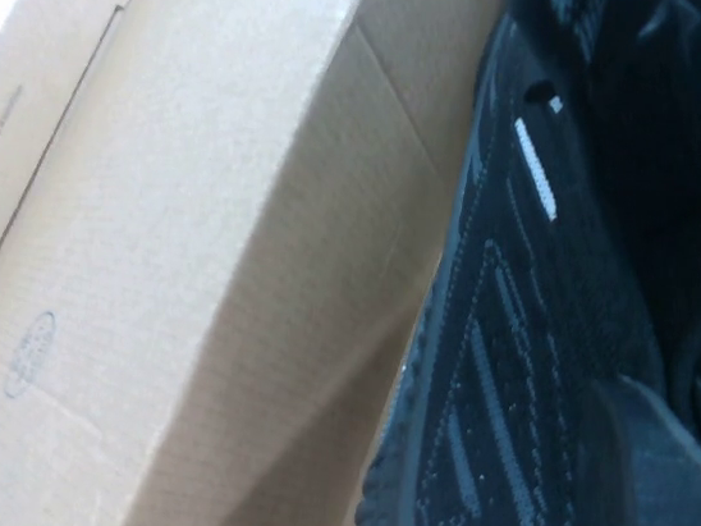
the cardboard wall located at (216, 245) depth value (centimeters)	20.4
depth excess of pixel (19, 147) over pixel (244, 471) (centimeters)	14.0
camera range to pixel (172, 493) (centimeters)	19.6
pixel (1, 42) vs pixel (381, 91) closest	pixel (381, 91)
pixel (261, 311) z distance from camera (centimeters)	21.1
